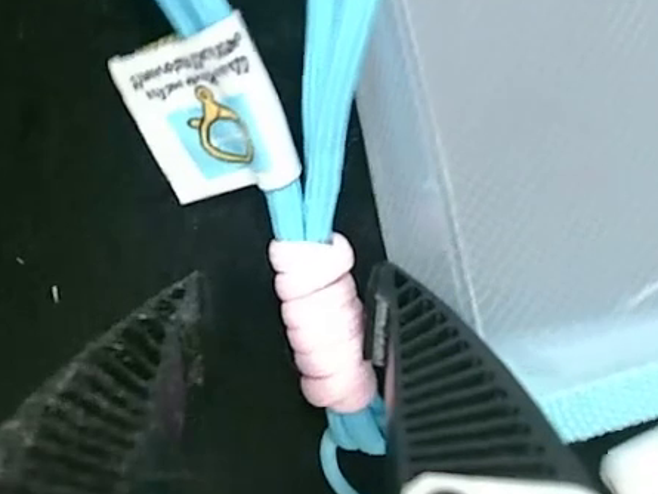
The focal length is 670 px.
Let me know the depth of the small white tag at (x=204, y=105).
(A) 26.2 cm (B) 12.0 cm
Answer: B
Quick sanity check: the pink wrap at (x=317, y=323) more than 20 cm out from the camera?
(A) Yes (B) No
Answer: B
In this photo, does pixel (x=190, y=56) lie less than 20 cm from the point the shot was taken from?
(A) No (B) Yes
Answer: B
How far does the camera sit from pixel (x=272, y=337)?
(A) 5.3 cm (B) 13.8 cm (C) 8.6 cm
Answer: B
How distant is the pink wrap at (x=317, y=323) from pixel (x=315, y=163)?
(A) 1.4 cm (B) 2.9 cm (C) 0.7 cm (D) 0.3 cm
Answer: B
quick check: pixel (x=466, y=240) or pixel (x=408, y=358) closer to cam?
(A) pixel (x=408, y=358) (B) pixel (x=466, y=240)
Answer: A
